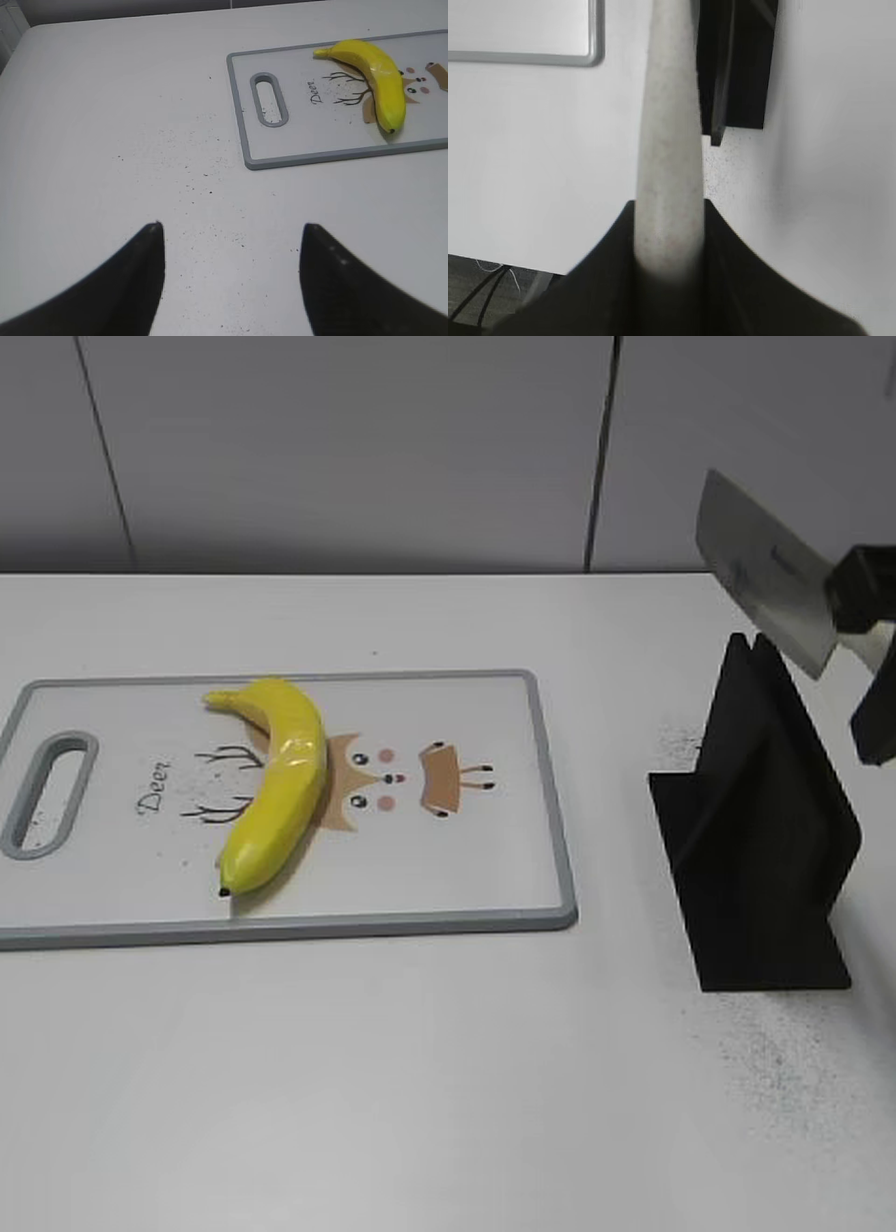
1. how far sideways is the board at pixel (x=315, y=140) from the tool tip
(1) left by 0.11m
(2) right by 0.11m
(2)
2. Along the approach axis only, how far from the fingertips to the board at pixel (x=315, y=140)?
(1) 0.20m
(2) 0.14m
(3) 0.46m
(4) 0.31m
(4)
